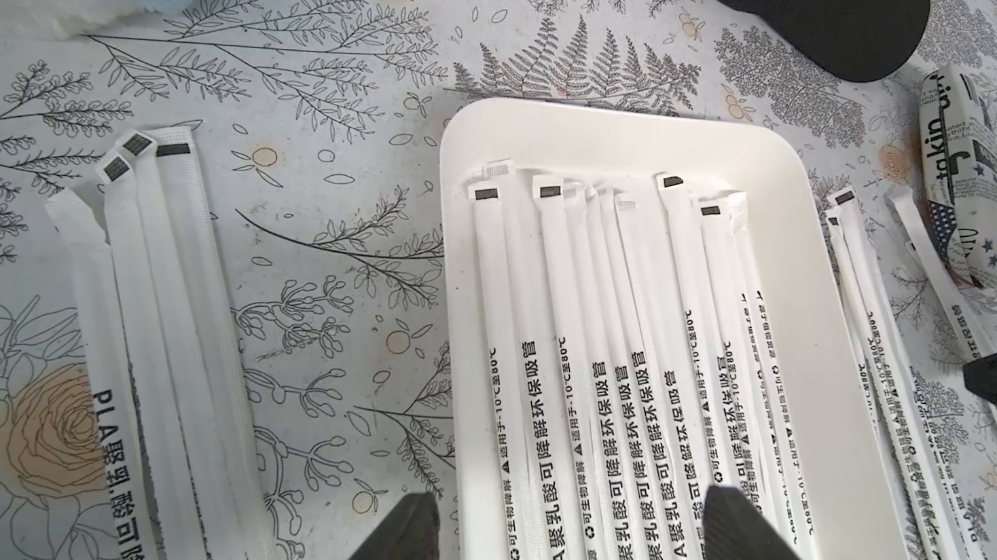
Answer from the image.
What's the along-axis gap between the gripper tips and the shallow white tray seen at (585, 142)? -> 6.2 inches in the pointing direction.
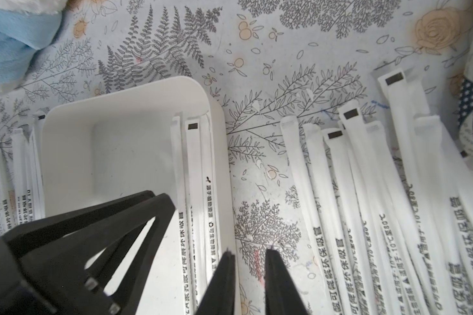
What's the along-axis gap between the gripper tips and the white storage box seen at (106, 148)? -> 5.6 inches in the pointing direction.
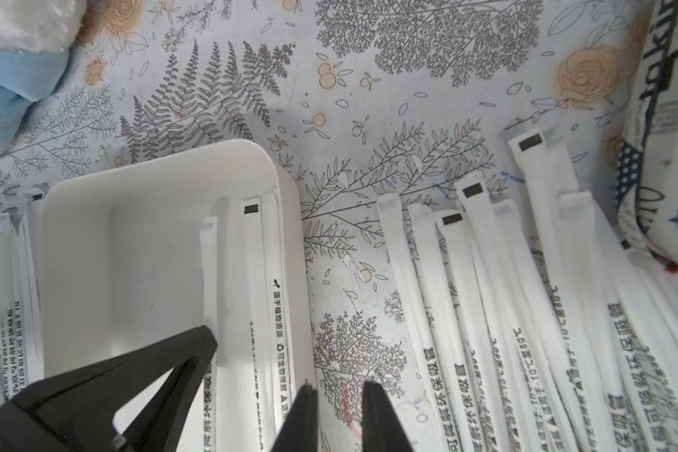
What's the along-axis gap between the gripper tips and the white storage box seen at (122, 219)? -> 6.2 inches in the pointing direction.
